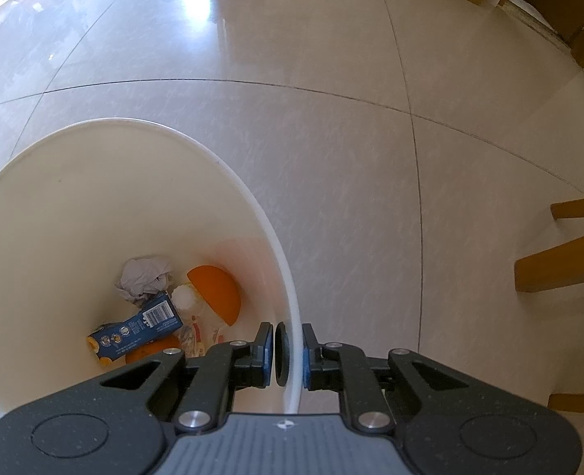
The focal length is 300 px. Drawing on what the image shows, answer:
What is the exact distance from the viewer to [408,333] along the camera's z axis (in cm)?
35.8

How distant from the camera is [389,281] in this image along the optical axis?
0.378 meters

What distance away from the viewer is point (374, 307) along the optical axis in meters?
0.366

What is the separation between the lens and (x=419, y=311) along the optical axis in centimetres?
36.7

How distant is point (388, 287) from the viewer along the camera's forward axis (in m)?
0.375

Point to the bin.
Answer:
[292, 307]
